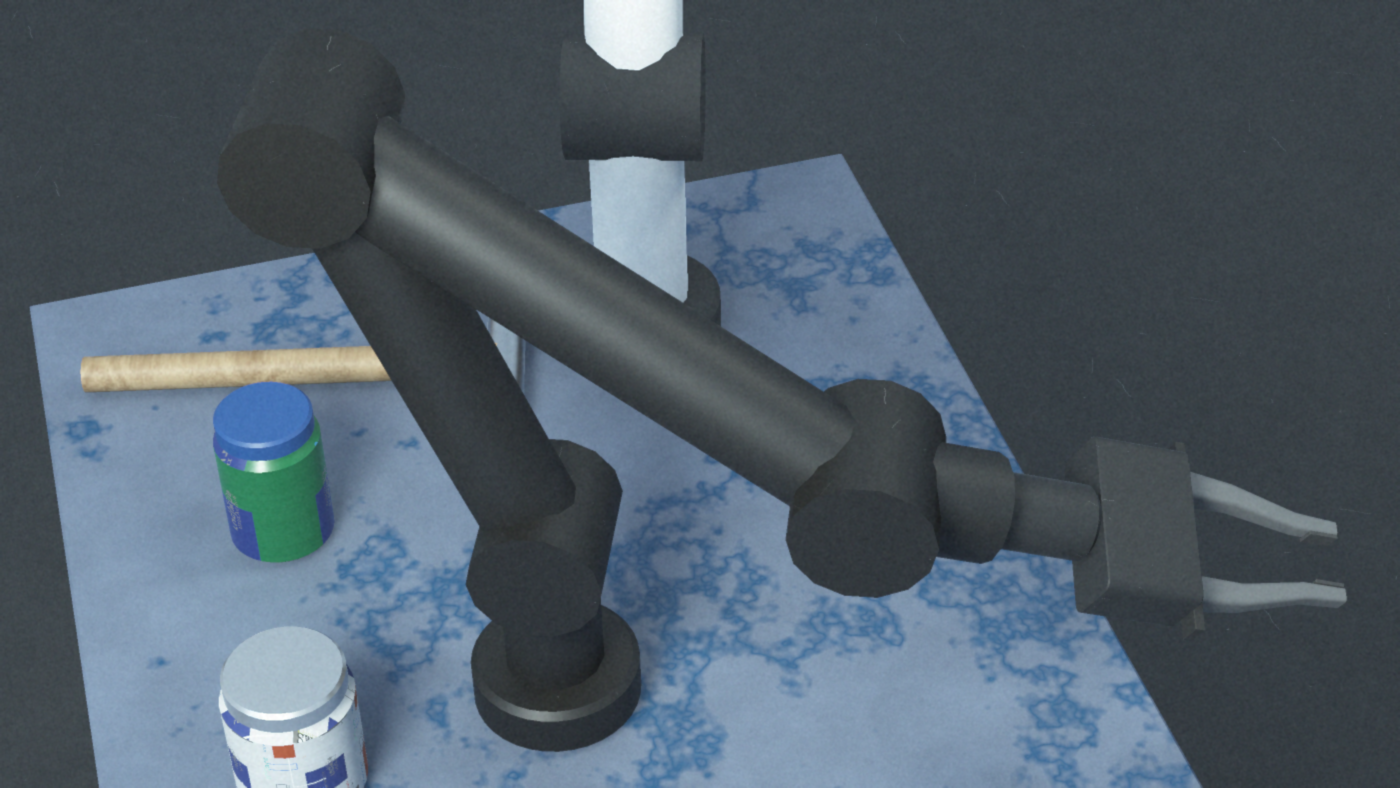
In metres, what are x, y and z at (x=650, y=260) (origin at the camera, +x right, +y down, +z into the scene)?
(-0.034, -0.091, 1.716)

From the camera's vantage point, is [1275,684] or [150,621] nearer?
[150,621]

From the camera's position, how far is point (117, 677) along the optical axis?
155.4 cm

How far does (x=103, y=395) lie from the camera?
1.752m

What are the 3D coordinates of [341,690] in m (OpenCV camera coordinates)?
(-0.202, 0.167, 1.421)

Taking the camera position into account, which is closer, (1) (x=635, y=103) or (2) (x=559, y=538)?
(2) (x=559, y=538)

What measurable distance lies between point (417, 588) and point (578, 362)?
1.229ft

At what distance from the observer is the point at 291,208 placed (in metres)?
1.259

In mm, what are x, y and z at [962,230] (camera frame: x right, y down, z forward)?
(314, -195, 3017)

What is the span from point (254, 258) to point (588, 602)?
1.669 m

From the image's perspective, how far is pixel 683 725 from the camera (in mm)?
1517

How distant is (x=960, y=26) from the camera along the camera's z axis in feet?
10.982

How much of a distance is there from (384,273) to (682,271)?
471 millimetres

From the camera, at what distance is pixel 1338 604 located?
137.9cm

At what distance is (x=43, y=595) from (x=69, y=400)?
0.893 metres

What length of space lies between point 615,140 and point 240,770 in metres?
0.475

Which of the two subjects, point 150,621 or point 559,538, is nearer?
point 559,538

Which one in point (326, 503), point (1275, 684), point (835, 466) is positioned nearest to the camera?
point (835, 466)

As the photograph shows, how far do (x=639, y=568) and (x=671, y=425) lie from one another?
13.52 inches

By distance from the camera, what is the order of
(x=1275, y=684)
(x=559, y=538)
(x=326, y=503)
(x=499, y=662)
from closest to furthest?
(x=559, y=538) → (x=499, y=662) → (x=326, y=503) → (x=1275, y=684)

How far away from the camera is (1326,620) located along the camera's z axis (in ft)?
8.299

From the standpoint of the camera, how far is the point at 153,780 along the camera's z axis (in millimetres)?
1492

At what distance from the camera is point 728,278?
1.838 metres
